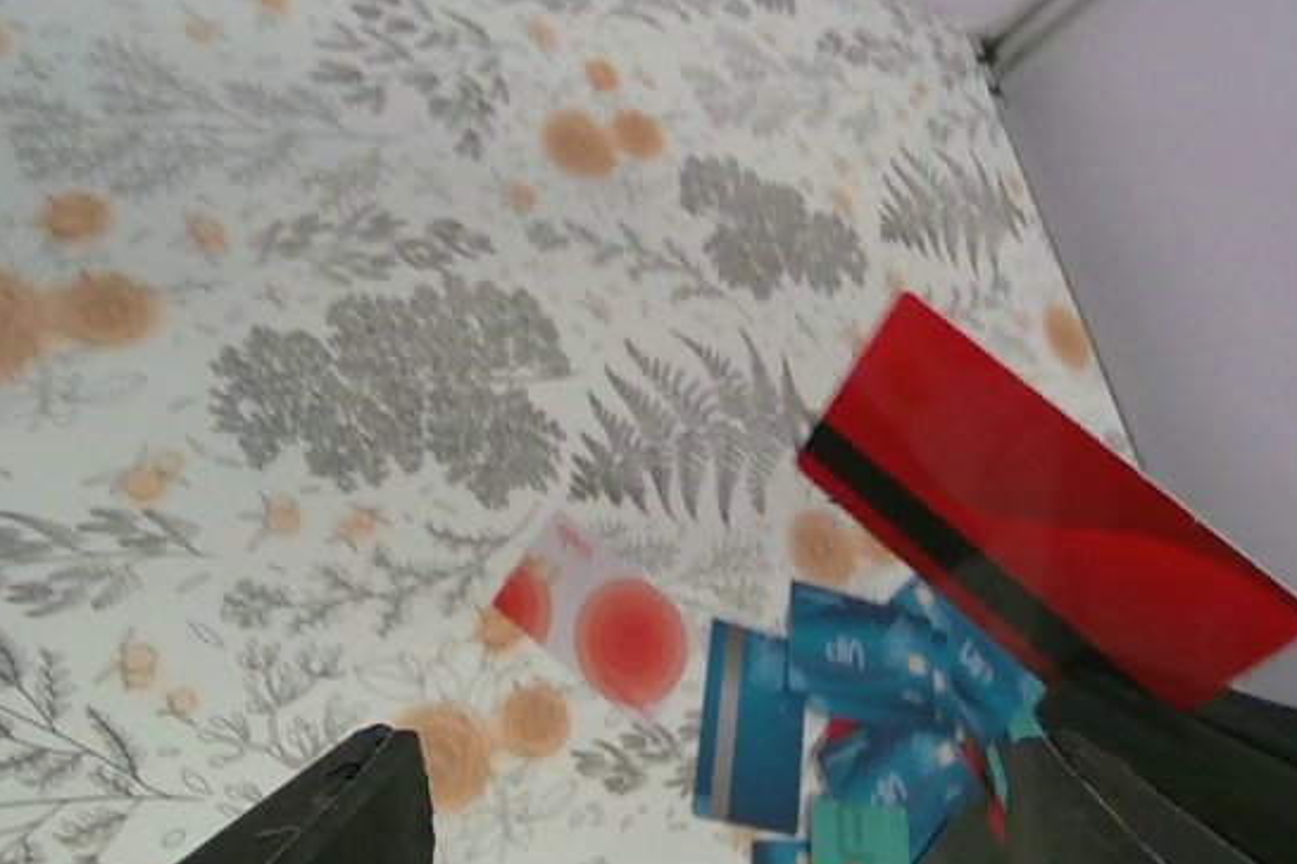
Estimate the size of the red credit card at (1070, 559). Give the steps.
Physical size ≈ 8.5 cm
Edge pixels: (845, 381), (1226, 682)
Size in the image = sqrt((1226 - 845)^2 + (682 - 381)^2) = 486 px
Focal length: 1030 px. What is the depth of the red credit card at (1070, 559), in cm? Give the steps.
Distance = focal length * physical size / size in the image = 1030 * 8.5 / 486 = 18.0 cm
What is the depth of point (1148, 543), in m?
0.17
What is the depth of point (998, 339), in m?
0.66
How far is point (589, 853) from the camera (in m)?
0.39
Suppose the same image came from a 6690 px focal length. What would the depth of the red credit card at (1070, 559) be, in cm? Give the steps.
Distance = focal length * physical size / size in the image = 6690 * 8.5 / 486 = 117.0 cm
